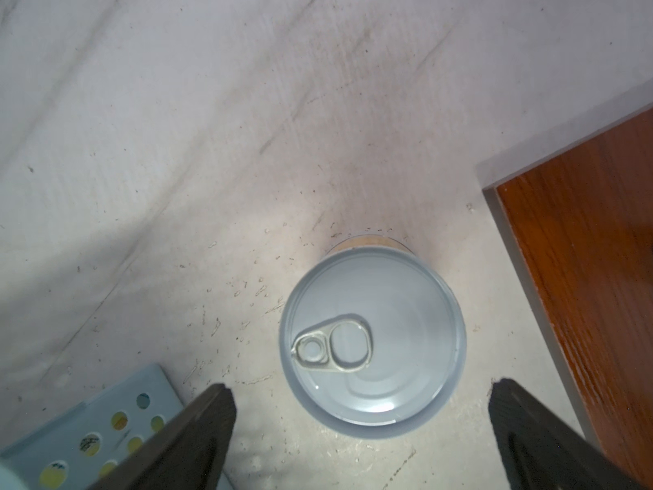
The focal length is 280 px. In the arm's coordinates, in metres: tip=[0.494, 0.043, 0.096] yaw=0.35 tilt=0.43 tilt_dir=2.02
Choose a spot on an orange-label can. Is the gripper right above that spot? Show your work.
Orange-label can: at (373, 344)
Going straight down, the gripper lands at: (363, 368)
Offset right in the picture ≈ 0.004 m
Offset up in the picture ≈ 0.010 m
Picture right, in the arm's axes = (cos(yaw), sin(yaw)) = (cos(0.35), sin(0.35)) = (0.939, 0.343)
Picture up, in the arm's axes = (-sin(yaw), cos(yaw)) = (-0.343, 0.939)
Move = offset right · picture right + offset up · picture up = 0.004 · (0.939, 0.343) + 0.010 · (-0.343, 0.939) = (0.000, 0.011) m
Goal = tip + move = (0.494, 0.043) + (0.000, 0.011) = (0.494, 0.054) m
Distance to move = √(0.000² + 0.011²) = 0.011 m
Lined up (within 0.02 m)? 0.011 < 0.02, so yes
